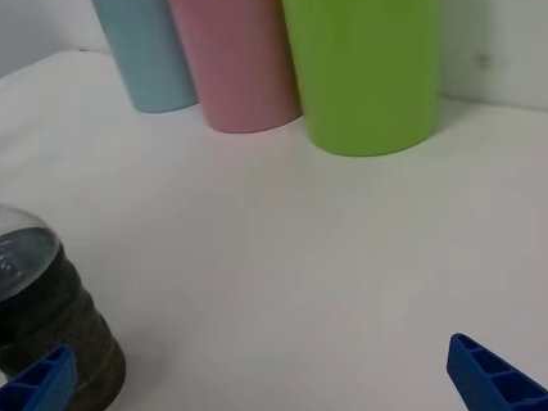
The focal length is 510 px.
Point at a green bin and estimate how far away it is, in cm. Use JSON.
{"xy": [361, 7], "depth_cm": 44.1}
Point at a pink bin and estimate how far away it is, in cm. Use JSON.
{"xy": [225, 0], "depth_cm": 53.4}
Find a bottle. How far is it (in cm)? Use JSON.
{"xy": [13, 283], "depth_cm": 26.9}
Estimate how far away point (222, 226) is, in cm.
48.6
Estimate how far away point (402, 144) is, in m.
0.52
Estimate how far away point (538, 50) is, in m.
0.51
